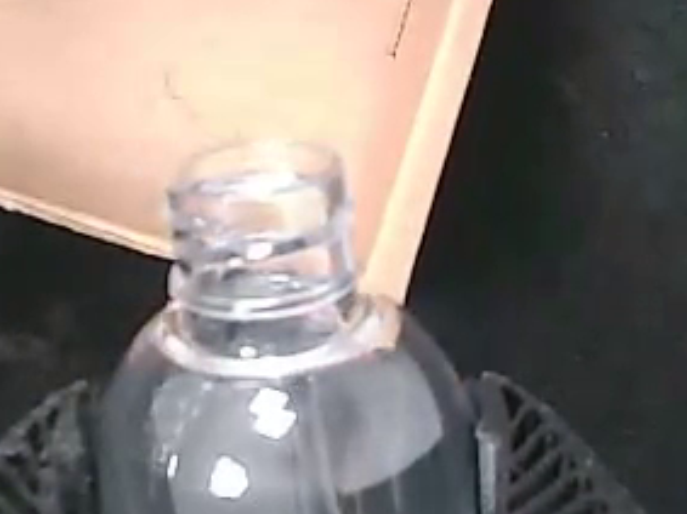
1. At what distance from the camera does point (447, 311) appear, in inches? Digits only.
8.6
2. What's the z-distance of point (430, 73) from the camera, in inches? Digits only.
6.6
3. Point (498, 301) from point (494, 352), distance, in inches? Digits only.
0.4
